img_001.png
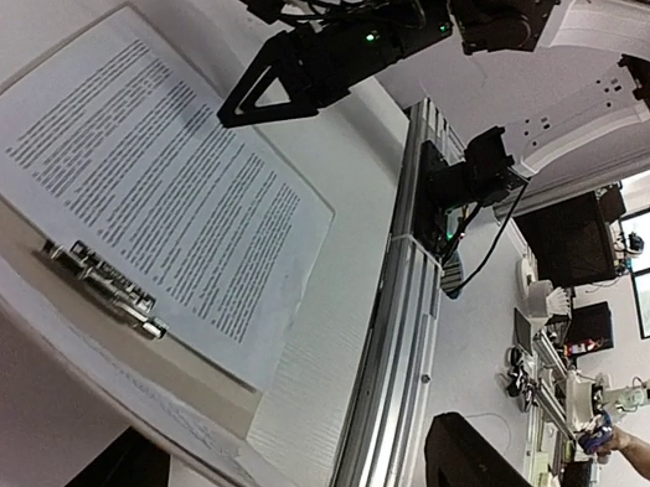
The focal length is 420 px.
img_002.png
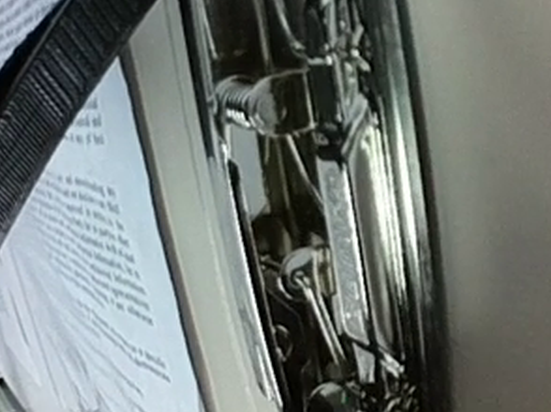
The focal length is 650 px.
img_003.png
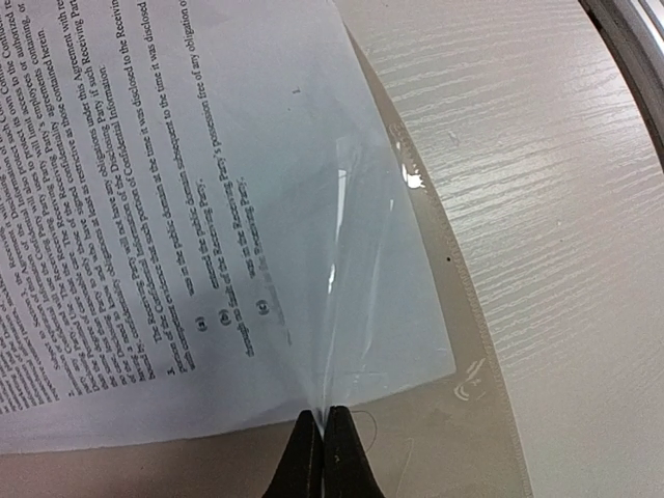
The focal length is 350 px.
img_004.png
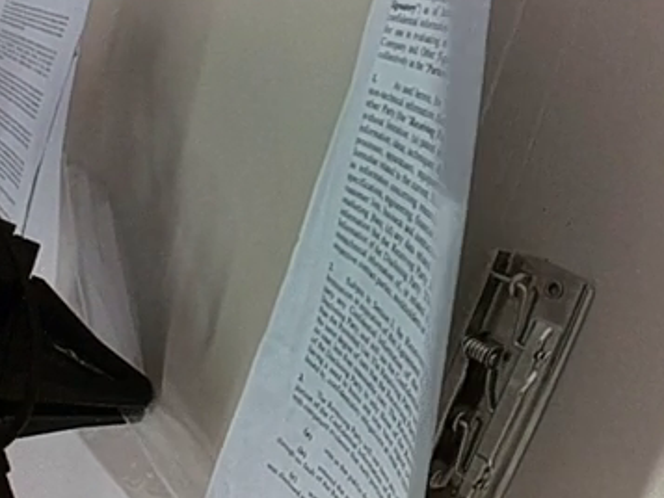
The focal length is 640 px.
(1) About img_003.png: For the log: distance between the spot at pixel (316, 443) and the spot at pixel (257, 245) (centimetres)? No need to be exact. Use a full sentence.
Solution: The distance of the spot at pixel (316, 443) from the spot at pixel (257, 245) is about 7 cm.
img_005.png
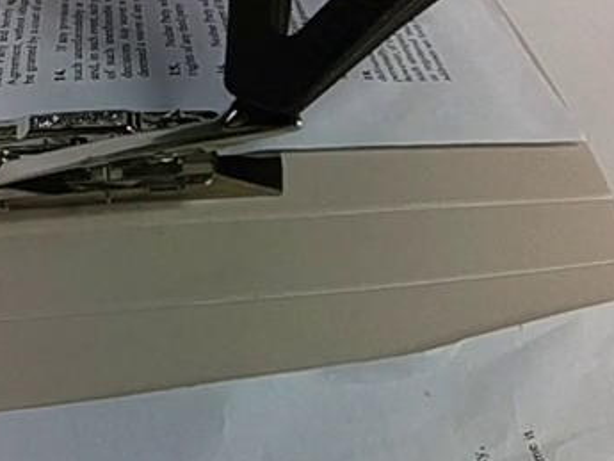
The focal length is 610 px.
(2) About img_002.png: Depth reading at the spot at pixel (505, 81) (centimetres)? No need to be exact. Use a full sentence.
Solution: From where the picture was taken, the spot at pixel (505, 81) is about 7 cm away.
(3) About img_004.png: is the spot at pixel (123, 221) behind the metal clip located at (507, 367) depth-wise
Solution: Yes
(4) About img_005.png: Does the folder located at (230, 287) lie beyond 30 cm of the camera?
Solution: No
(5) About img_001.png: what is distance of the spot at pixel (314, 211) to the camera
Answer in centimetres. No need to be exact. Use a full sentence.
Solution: The image puts the spot at pixel (314, 211) at a depth of 44 cm.
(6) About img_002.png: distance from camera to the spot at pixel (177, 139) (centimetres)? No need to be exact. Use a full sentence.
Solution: The camera sees the spot at pixel (177, 139) at a depth of 13 cm.
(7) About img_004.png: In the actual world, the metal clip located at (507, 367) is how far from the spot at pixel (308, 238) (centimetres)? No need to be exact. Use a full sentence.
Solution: Taking depth into account, the metal clip located at (507, 367) and the spot at pixel (308, 238) are 9 cm apart.
